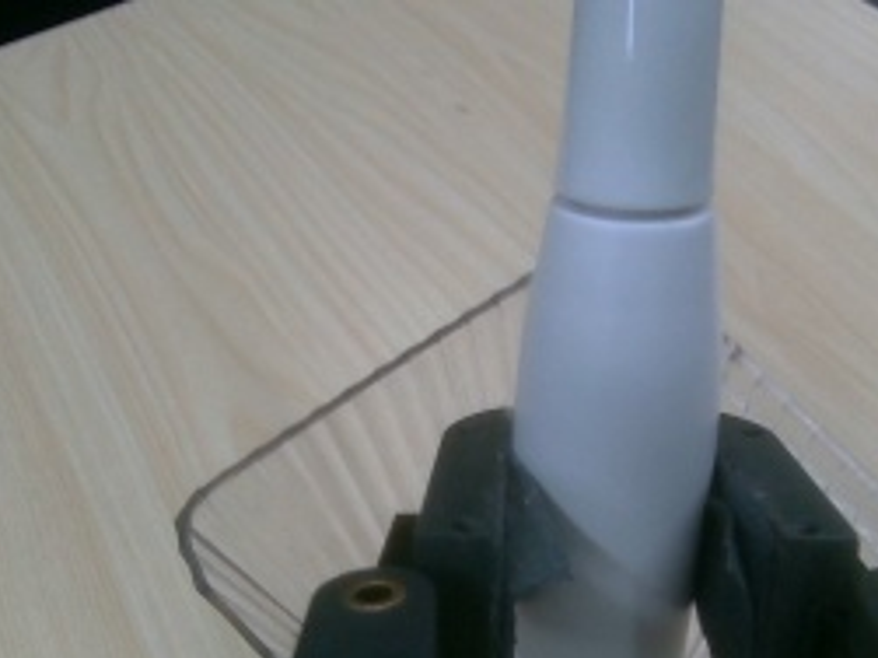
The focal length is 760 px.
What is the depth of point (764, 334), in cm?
27.4
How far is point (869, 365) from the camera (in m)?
0.266
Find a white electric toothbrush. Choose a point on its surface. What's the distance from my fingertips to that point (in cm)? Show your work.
Where the fingertips would meet: at (590, 464), depth ≈ 11.2 cm
White electric toothbrush: at (617, 383), depth ≈ 8.0 cm
Forward = object depth − fingertip depth = 8.0 − 11.2 = -3.2 cm
Right of the fingertips ≈ 0.0 cm
Down from the fingertips ≈ -1.0 cm
Straight-line distance = √(forward² + right² + down²) = √((-3.2)² + 0.0² + (-1.0)²) = 3.4 cm
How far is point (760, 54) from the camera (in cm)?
36.1
